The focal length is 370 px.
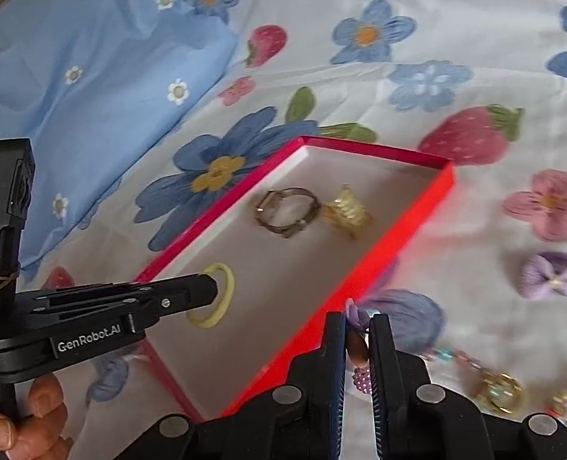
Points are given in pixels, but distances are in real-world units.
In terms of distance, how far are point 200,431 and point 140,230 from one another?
46.3 centimetres

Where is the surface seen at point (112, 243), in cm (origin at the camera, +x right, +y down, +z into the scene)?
(-25.1, 1.9, 49.6)

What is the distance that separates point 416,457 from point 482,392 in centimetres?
14.5

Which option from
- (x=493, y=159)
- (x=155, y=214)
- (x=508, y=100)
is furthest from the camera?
(x=155, y=214)

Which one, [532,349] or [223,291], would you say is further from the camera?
[223,291]

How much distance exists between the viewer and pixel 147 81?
657 millimetres

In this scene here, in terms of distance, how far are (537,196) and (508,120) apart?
118mm

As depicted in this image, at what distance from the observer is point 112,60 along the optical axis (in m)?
0.722

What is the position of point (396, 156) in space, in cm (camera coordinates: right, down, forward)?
(11.0, -7.3, 34.5)

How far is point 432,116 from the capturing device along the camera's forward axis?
40.1 centimetres

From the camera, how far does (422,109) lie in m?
0.421

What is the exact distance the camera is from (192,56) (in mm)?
684

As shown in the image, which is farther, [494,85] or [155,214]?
[155,214]

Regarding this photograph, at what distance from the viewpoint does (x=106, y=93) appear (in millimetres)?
653

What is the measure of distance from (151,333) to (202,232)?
0.410 ft

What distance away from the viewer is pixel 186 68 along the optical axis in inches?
26.87

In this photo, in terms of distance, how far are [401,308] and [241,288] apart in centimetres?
15.0

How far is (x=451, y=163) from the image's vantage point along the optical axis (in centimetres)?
28.7

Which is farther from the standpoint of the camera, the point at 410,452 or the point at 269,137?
the point at 269,137

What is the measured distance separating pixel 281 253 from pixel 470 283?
173 millimetres

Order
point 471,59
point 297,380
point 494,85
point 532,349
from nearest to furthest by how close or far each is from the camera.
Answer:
point 297,380
point 532,349
point 494,85
point 471,59

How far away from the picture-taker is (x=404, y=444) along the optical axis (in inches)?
2.40

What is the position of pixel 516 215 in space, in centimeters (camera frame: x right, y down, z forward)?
(18.1, -1.2, 24.7)
